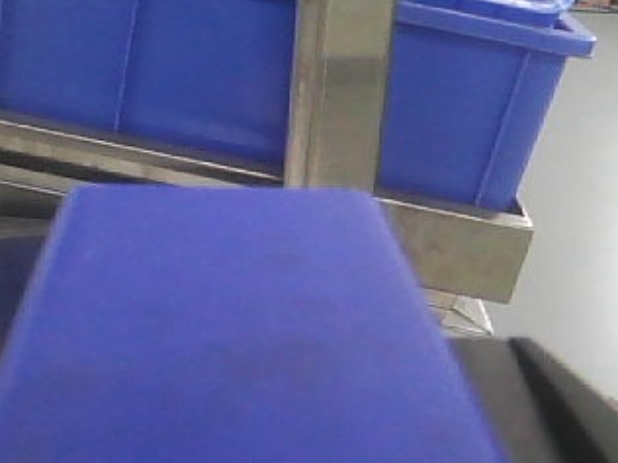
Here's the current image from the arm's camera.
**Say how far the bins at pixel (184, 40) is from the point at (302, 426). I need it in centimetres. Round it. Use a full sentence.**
The bins at pixel (184, 40) and the point at (302, 426) are 67 centimetres apart.

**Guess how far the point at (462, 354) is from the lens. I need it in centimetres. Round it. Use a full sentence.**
Relative to the camera, the point at (462, 354) sits at a depth of 10 centimetres.

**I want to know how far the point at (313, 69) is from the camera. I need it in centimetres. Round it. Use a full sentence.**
The camera is separated from the point at (313, 69) by 66 centimetres.

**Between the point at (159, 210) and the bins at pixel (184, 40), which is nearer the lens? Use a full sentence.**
In the comparison between the bins at pixel (184, 40) and the point at (159, 210), the closer to the camera is the point at (159, 210).

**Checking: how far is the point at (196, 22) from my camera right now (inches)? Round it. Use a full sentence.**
The point at (196, 22) appears at a camera distance of 28 inches.

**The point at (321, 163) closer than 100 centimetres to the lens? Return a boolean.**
true

